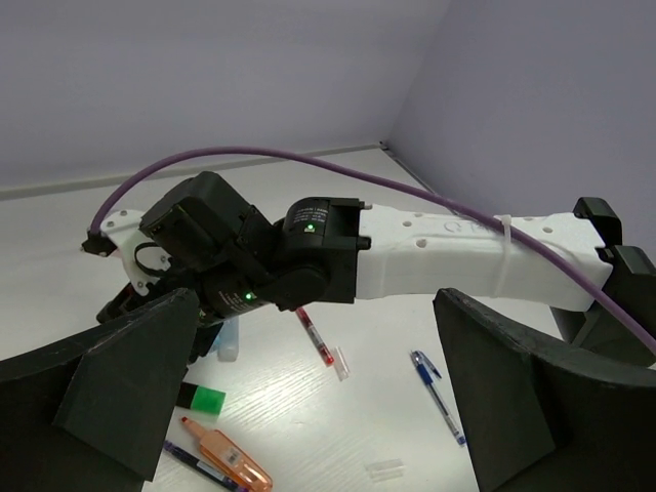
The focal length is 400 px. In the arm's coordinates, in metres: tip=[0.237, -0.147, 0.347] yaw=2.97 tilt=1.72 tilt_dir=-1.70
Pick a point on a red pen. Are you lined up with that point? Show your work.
Red pen: pixel (316, 339)
Going straight down, the gripper lands: below the picture
Offset right in the picture ~ 0.085 m
Offset up in the picture ~ 0.222 m
Picture right, in the arm's axes = (cos(yaw), sin(yaw)) = (cos(2.97), sin(2.97)) = (-0.985, 0.171)
Picture up, in the arm's axes = (-sin(yaw), cos(yaw)) = (-0.171, -0.985)
Move = offset right * picture right + offset up * picture up = 0.085 * (-0.985, 0.171) + 0.222 * (-0.171, -0.985) = (-0.122, -0.204) m
New position = tip + move = (0.237, -0.147) + (-0.122, -0.204) = (0.115, -0.351) m
Distance to move = sqrt((-0.122)**2 + (-0.204)**2) = 0.238 m
Lined up (within 0.02 m)? 0.238 >= 0.02, so no
